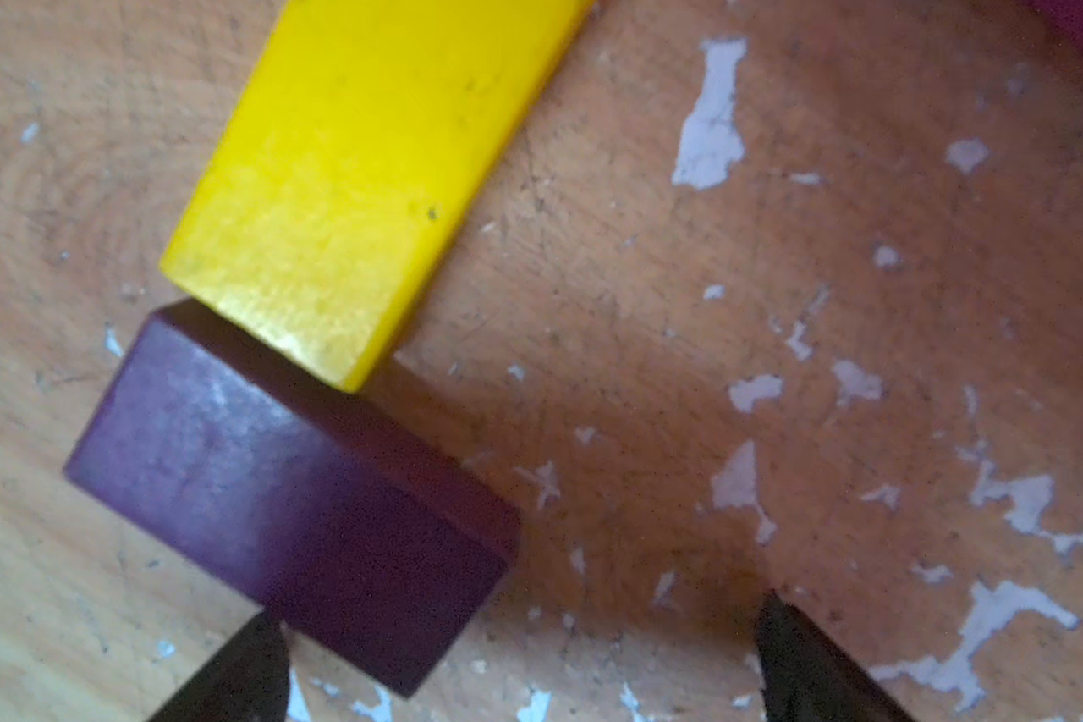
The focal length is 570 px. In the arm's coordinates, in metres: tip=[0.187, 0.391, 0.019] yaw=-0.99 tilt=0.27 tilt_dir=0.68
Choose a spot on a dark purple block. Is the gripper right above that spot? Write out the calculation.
Dark purple block: at (250, 463)
Where the gripper would land: (529, 619)
Gap right in the image ≈ -0.039 m
Gap up in the image ≈ 0.034 m
Image right, in the arm's axes = (cos(yaw), sin(yaw)) = (cos(-0.99), sin(-0.99)) = (0.549, -0.836)
Image up, in the arm's axes = (-sin(yaw), cos(yaw)) = (0.836, 0.549)
Move = gap right * image right + gap up * image up = -0.039 * (0.549, -0.836) + 0.034 * (0.836, 0.549) = (0.007, 0.051) m
New position = tip + move = (0.187, 0.391) + (0.007, 0.051) = (0.194, 0.442) m
Length of the move = sqrt(0.007^2 + 0.051^2) = 0.051 m
Lined up (within 0.02 m)? 0.051 >= 0.02, so no
